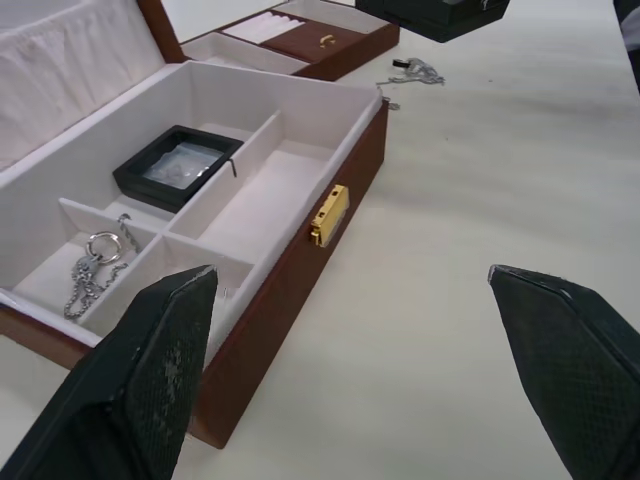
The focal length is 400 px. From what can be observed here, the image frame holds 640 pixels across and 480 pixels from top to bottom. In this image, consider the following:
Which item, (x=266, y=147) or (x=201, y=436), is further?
(x=266, y=147)

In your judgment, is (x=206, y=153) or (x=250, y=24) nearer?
(x=206, y=153)

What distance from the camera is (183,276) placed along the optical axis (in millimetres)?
85

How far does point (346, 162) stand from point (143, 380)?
188mm

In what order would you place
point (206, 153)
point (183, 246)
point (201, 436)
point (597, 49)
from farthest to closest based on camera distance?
1. point (597, 49)
2. point (206, 153)
3. point (183, 246)
4. point (201, 436)

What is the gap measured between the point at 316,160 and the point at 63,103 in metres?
0.18

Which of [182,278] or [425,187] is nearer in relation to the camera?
[182,278]

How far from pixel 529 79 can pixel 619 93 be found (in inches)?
3.00

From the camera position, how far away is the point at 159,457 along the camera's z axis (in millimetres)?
64

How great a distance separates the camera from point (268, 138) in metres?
0.30

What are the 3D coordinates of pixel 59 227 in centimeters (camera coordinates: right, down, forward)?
(-16.6, -0.6, 24.9)

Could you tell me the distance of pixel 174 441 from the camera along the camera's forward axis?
71 mm

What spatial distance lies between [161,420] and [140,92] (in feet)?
0.92

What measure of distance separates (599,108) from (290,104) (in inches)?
10.54

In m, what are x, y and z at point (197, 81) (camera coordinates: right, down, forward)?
(-0.101, -0.128, 0.324)

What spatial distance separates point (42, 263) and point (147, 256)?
3.27 inches

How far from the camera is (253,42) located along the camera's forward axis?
1.371 feet

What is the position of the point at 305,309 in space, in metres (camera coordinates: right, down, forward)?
(-0.008, 0.041, 0.224)

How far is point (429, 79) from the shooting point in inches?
15.47

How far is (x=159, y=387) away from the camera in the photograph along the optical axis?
64 millimetres

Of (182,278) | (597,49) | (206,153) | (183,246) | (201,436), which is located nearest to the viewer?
(182,278)

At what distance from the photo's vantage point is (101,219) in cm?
23.9

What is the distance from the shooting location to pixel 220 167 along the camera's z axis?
0.28 metres
